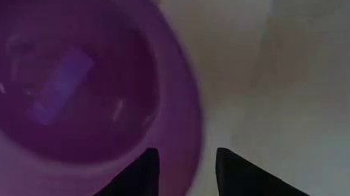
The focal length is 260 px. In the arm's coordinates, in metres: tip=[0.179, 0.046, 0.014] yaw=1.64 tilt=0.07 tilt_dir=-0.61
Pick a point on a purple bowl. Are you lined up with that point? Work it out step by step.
Purple bowl: pixel (59, 87)
Spot straight below the gripper: (190, 136)
Offset right in the image ~ -0.060 m
Offset up in the image ~ 0.025 m
Image right, in the arm's axes = (cos(yaw), sin(yaw)) = (cos(1.64), sin(1.64)) = (-0.069, 0.998)
Image up, in the arm's axes = (-sin(yaw), cos(yaw)) = (-0.998, -0.069)
Move = offset right * image right + offset up * image up = -0.060 * (-0.069, 0.998) + 0.025 * (-0.998, -0.069) = (-0.021, -0.062) m
New position = tip + move = (0.179, 0.046) + (-0.021, -0.062) = (0.158, -0.016) m
Length of the move = sqrt((-0.021)**2 + (-0.062)**2) = 0.065 m
Lined up (within 0.02 m)? 0.065 >= 0.02, so no
